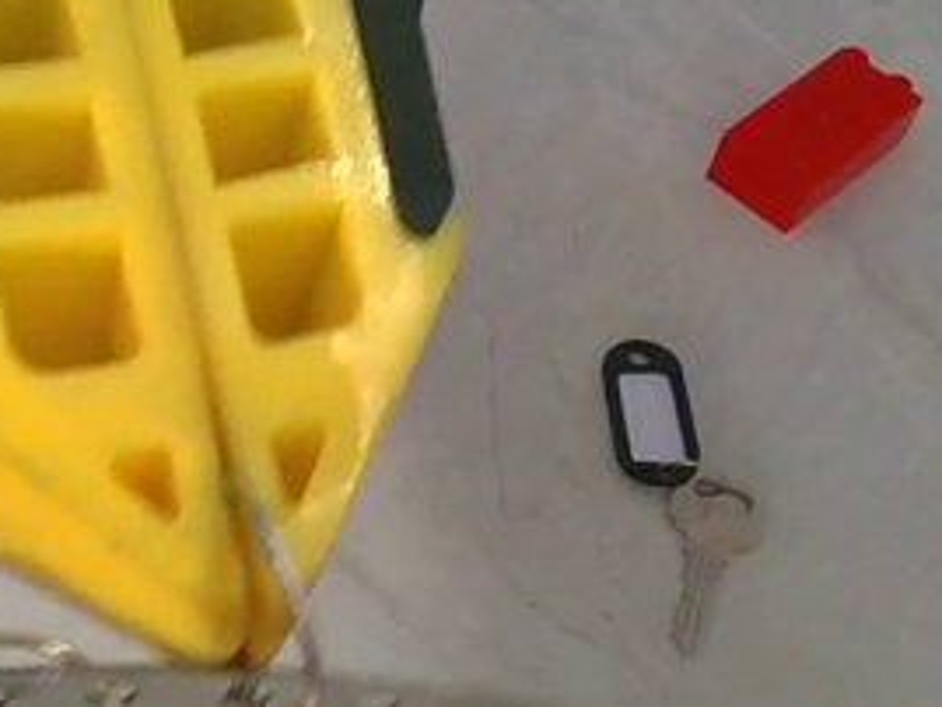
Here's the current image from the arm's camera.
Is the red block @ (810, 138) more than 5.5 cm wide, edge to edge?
No
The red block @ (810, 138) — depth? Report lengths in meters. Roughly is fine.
The red block @ (810, 138) sits about 0.41 m away.
